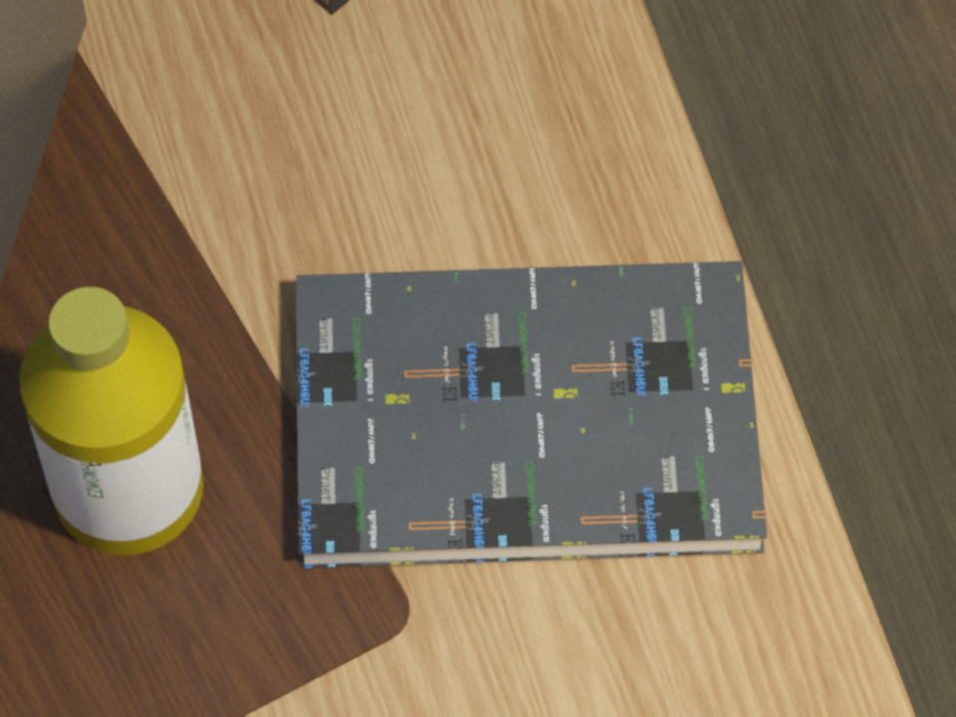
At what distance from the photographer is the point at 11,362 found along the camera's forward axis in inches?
51.82

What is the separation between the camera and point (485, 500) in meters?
1.267

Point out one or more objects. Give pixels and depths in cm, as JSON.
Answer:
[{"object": "bottle", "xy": [112, 424], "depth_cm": 117.6}]

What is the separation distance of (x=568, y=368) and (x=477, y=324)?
0.150 ft

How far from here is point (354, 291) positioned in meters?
1.315

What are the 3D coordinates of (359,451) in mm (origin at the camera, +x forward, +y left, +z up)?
(1278, 51, -40)

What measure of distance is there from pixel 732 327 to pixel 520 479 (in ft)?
0.394

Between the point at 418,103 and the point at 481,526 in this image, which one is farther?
the point at 418,103

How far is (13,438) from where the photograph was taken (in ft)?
4.260

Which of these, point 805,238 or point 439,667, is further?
point 805,238

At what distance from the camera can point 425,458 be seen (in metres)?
1.276

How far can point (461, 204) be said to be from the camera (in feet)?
4.453

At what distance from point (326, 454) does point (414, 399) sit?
0.152 ft

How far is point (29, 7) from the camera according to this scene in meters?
1.298

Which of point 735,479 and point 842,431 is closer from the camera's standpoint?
point 735,479

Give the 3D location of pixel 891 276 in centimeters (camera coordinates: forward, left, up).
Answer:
(153.6, -21.5, 4.3)

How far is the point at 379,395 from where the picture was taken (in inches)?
50.82

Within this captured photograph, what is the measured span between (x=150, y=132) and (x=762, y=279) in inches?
21.85
